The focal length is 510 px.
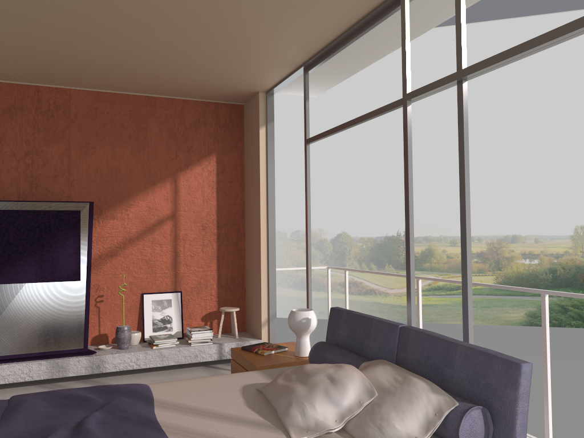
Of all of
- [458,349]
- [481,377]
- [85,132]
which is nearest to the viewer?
[481,377]

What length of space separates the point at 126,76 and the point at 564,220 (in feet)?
64.3

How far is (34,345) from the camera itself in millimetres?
4994

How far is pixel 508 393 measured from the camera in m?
2.07

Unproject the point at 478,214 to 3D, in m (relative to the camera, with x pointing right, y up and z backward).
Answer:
(7.78, 0.18, -21.13)

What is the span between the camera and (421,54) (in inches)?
865

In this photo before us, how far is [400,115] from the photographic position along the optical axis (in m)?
22.2

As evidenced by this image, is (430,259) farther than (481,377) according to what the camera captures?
Yes

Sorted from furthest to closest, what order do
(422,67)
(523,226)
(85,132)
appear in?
(422,67) → (523,226) → (85,132)

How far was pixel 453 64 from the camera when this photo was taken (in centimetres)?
2159

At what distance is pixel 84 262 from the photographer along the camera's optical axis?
17.2ft

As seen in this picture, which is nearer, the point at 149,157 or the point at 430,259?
the point at 149,157

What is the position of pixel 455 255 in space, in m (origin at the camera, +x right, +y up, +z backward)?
(6.90, -1.53, -21.35)

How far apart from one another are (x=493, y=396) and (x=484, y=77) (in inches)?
845

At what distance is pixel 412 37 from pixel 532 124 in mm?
18640

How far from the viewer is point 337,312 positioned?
11.4 feet

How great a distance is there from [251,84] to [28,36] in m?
2.26

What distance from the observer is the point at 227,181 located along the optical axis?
6.33 metres

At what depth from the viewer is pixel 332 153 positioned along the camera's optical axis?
22966 millimetres

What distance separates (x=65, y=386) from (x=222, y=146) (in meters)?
3.20

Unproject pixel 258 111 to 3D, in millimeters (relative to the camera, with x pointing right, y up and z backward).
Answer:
(-399, 1265, -5952)

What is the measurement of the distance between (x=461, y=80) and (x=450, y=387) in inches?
69.0
